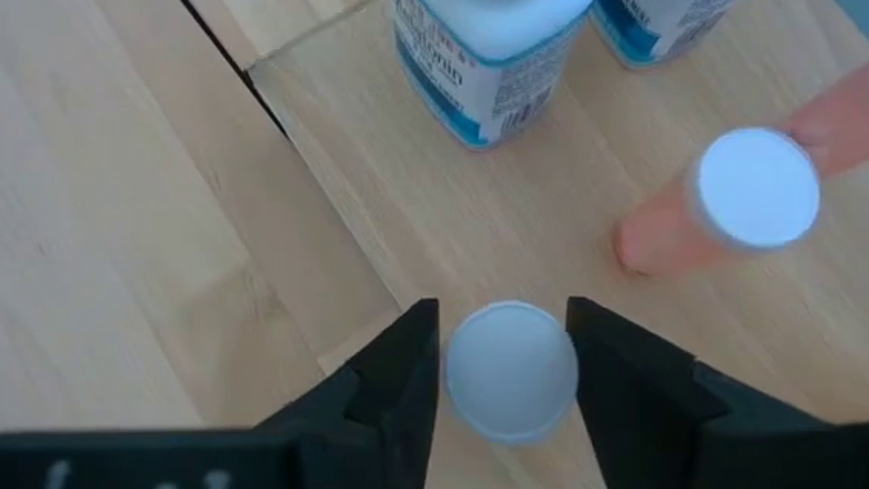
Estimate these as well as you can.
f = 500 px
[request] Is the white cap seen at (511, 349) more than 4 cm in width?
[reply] no
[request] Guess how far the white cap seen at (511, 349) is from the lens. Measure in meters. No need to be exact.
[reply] 0.10 m
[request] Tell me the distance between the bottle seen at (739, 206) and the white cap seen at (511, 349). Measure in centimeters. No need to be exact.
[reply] 6 cm
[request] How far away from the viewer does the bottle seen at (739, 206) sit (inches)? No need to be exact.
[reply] 4 in
